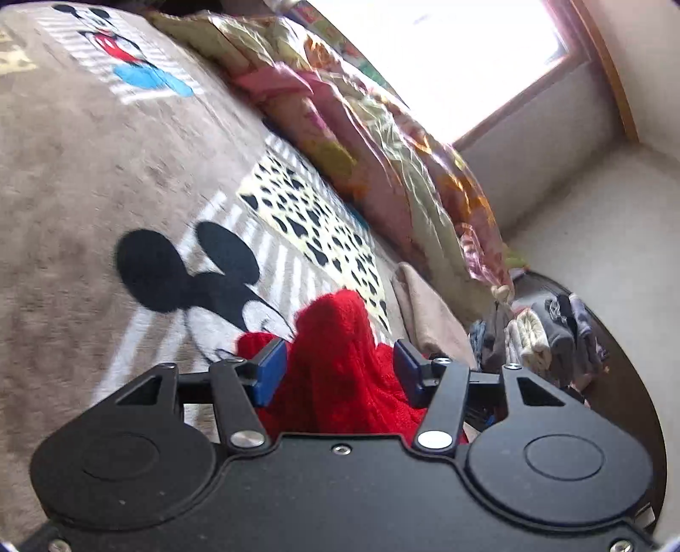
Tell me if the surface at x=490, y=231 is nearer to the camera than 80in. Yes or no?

Yes

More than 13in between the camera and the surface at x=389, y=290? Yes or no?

Yes

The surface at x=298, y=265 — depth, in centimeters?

37cm

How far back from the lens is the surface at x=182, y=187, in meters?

0.27m

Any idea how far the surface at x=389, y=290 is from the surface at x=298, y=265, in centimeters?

27cm

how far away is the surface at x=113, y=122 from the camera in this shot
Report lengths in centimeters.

22cm

